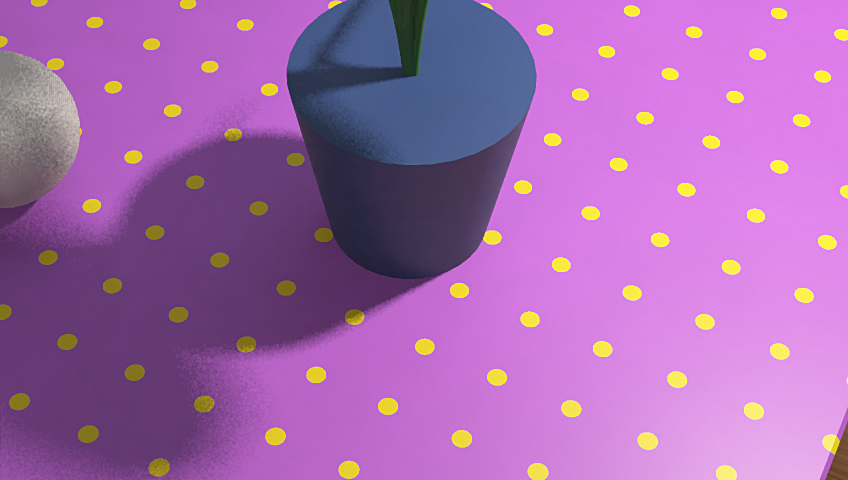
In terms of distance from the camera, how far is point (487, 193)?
61.6 centimetres

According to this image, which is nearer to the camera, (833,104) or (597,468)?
(597,468)

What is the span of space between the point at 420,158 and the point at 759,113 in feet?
0.70

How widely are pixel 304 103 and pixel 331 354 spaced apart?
4.12 inches

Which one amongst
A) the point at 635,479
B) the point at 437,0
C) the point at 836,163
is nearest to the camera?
the point at 635,479

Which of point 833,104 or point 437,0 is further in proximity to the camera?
point 833,104

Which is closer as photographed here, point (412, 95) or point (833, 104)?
point (412, 95)

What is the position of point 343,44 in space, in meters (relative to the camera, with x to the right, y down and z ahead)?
(-0.032, -0.078, 0.613)

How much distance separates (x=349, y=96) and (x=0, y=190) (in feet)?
0.51

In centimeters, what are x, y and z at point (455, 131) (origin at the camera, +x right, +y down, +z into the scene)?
(1.2, -4.1, 58.4)

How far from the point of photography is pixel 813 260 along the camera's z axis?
661 mm

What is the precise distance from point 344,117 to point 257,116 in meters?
0.13

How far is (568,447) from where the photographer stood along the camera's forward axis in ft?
1.97

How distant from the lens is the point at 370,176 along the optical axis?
23.02 inches

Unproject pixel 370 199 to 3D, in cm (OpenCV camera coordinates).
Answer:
(-2.1, -1.6, 60.0)

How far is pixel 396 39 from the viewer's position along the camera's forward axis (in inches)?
24.22

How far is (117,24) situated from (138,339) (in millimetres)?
188

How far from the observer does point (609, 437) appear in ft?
1.98

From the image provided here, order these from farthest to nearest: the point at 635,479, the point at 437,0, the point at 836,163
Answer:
1. the point at 836,163
2. the point at 437,0
3. the point at 635,479

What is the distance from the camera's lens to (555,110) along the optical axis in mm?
715

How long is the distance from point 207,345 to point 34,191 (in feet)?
0.33

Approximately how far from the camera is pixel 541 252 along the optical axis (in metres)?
0.66

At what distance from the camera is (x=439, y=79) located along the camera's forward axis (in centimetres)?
60.2
